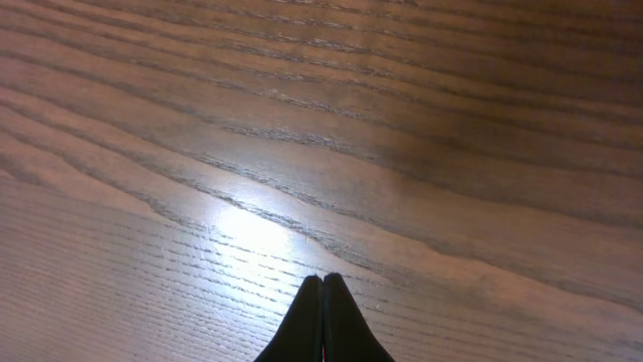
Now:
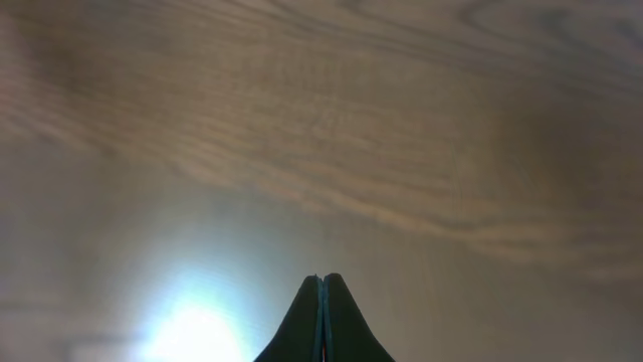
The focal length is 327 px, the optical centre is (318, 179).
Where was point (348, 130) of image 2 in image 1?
[412, 46]
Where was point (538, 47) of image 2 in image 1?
out of view
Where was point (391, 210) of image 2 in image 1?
[529, 276]
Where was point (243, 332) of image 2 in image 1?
out of view
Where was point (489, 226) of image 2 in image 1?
out of view
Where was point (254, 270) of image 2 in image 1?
out of view
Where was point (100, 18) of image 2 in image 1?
out of view
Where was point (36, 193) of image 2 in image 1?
out of view
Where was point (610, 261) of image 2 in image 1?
out of view
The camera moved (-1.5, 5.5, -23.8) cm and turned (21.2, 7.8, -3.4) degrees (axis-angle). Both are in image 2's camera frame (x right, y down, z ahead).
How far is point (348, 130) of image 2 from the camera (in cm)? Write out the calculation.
Match in image 1: (412, 46)
Lens distortion: small
Without the rotation = (412, 46) rotated by (-21.2, -7.8, 3.4) degrees = (364, 179)
Parallax in y = 179 - 130 = 49 px
Pixels from centre = 179 - 179 = 0 px
Depth = (focal length * move down - pixels from centre * move ahead) / parallax = (327 * 5.5 - 0 * (-23.8)) / 49 = (1798.5 - 0) / 49 = 1798.5 / 49 = 36.7 cm
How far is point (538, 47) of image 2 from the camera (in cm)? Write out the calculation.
Match in image 1: out of view, so can't triangulate
Depth by eye ≈ 36.3 cm
